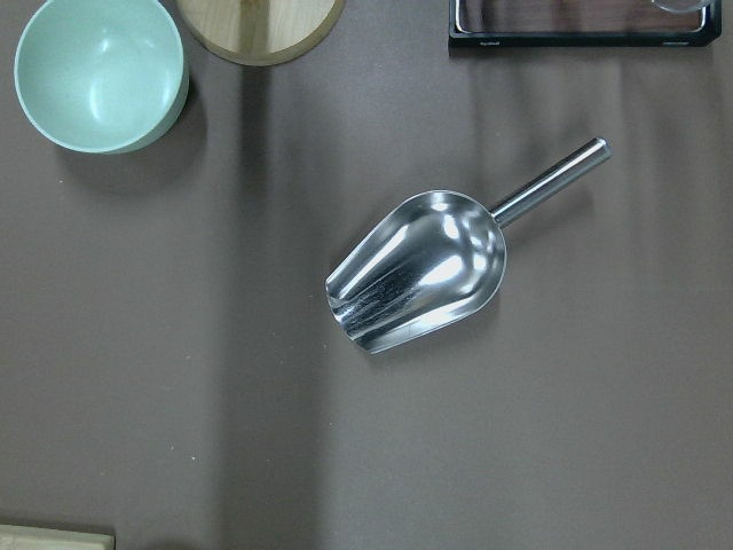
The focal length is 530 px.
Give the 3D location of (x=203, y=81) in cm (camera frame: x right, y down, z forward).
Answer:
(-14.2, -16.5, 45.5)

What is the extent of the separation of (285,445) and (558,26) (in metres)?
0.409

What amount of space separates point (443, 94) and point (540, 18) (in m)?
0.098

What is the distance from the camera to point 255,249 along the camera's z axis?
0.445 metres

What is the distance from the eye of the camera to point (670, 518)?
41.3 cm

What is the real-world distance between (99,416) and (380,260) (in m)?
0.273

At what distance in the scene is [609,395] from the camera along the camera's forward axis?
0.421 m

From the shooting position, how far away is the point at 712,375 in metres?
0.416

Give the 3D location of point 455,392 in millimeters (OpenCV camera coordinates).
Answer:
(71, 96, 429)

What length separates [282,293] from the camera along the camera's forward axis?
442 millimetres

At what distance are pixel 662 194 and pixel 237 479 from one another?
41.7 cm

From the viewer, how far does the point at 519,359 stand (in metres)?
0.427

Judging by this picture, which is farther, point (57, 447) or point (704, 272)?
point (57, 447)

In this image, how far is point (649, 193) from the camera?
0.427m

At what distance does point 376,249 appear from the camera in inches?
16.22

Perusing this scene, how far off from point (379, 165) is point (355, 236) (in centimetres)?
6.3

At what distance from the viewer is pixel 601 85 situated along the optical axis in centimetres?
43.4

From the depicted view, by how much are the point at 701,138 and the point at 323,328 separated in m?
0.343

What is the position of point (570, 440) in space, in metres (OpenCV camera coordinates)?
(0.161, 0.133, 0.421)

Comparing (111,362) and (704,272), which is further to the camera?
(111,362)
